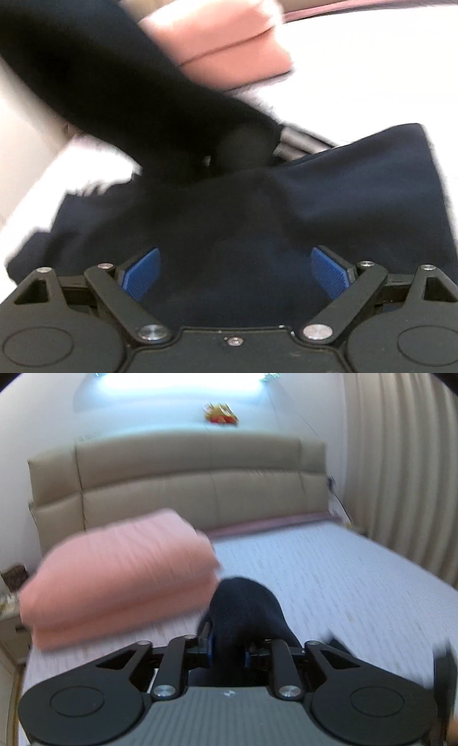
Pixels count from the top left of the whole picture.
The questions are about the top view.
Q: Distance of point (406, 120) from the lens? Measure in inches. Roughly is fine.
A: 11 inches
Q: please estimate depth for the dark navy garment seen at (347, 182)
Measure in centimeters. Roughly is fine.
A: 22 centimeters
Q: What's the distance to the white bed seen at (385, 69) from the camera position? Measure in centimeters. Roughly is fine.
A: 40 centimeters
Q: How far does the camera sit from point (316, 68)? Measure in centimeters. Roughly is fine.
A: 48 centimeters
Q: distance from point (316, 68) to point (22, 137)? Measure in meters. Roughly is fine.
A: 1.38 meters
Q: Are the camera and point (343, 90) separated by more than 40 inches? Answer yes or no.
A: no
